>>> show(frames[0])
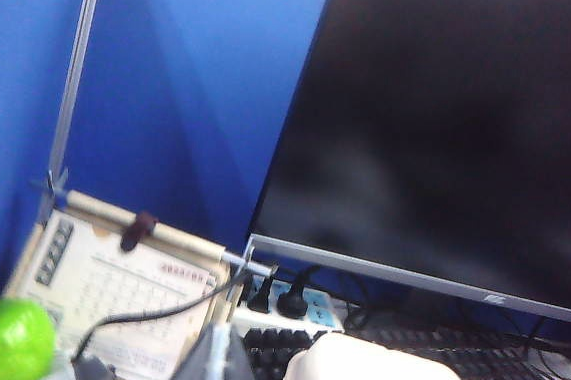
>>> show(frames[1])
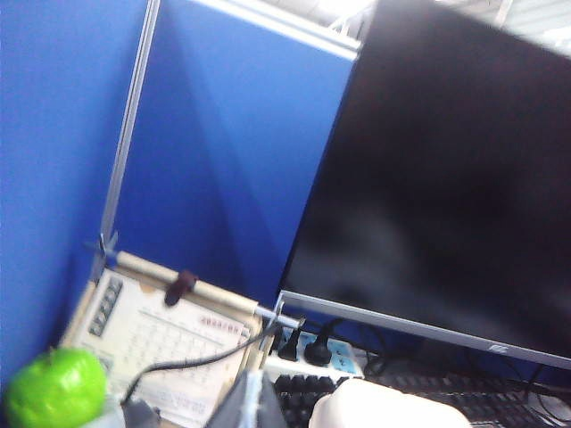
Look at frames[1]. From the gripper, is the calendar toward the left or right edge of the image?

Left.

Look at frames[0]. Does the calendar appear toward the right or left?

Left.

